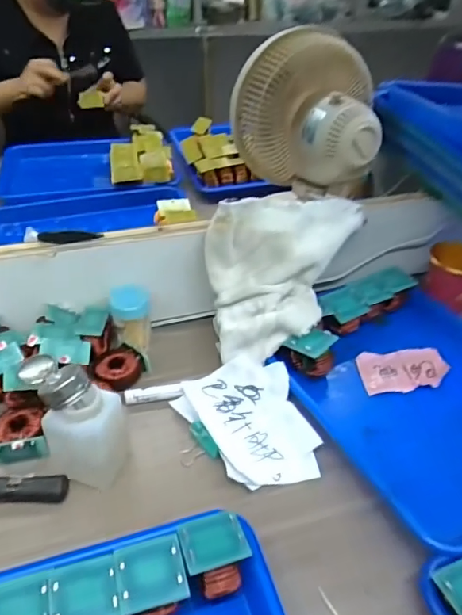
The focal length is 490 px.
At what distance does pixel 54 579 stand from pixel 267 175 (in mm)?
579

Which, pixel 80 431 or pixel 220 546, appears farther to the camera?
pixel 80 431

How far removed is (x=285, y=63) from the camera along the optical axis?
2.121 feet

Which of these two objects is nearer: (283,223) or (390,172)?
(283,223)

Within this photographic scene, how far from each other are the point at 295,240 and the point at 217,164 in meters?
0.419

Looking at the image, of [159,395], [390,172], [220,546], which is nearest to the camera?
[220,546]

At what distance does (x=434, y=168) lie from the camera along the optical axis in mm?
651

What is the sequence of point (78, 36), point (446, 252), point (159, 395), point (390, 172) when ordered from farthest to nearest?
1. point (78, 36)
2. point (390, 172)
3. point (446, 252)
4. point (159, 395)

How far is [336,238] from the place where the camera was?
581 millimetres

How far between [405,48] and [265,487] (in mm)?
1709

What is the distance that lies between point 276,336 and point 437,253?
0.918 ft

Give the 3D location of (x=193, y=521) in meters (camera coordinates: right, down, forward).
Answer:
(-0.029, 0.166, 0.375)

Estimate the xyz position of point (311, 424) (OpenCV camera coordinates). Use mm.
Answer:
(80, 116, 481)

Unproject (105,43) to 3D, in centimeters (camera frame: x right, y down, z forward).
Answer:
(-32.1, -67.8, 124.6)

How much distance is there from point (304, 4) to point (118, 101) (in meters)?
1.548

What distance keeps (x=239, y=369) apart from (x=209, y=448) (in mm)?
97

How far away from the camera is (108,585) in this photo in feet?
1.101

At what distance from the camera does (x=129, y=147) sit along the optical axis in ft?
3.289

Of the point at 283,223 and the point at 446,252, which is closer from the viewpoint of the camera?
the point at 283,223

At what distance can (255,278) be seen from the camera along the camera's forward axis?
0.562 metres

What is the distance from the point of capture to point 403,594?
1.247ft

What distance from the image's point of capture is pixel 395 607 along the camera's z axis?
0.380 metres

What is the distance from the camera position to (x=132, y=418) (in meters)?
0.510
